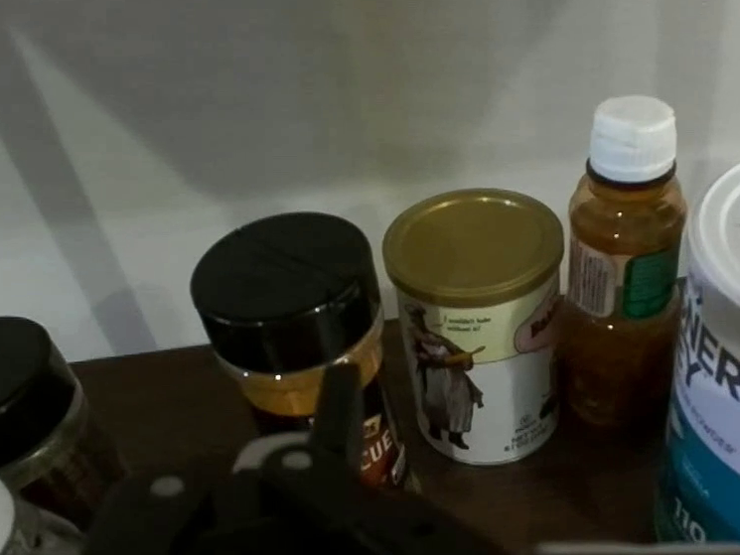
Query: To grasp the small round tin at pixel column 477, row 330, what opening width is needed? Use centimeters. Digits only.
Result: 6.2
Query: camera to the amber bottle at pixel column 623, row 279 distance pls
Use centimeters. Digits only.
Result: 27.8
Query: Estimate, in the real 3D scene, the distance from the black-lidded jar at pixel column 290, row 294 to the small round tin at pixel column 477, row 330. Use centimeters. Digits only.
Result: 8.4
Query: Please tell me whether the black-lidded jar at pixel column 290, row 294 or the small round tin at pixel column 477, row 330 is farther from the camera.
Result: small round tin
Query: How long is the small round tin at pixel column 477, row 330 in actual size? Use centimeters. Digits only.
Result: 12.0
